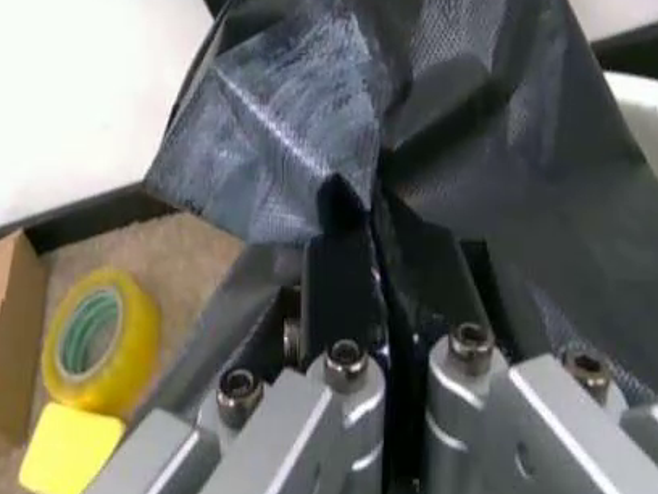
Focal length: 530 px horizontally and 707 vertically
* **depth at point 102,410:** 545 millimetres
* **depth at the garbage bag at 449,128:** 136 millimetres
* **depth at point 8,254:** 631 millimetres
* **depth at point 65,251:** 695 millimetres
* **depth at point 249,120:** 122 millimetres
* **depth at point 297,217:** 124 millimetres
